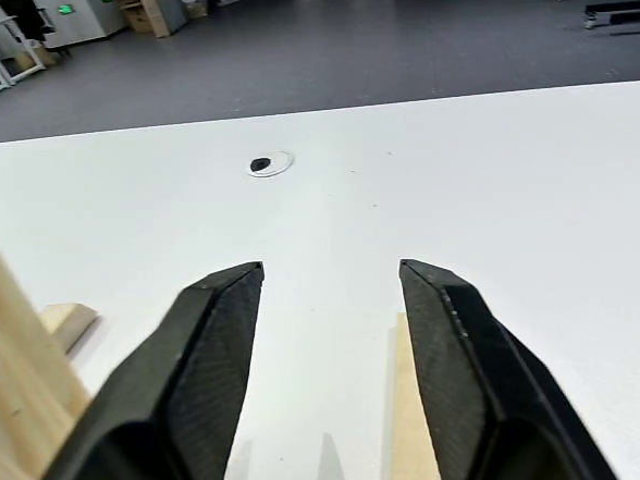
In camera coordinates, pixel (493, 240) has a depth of 262 mm.
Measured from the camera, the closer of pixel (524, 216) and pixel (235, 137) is pixel (524, 216).
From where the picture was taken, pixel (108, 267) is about 328 mm away.
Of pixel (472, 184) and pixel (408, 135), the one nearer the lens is pixel (472, 184).
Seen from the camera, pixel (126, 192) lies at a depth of 430 mm.
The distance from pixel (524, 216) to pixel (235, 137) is 377 mm.
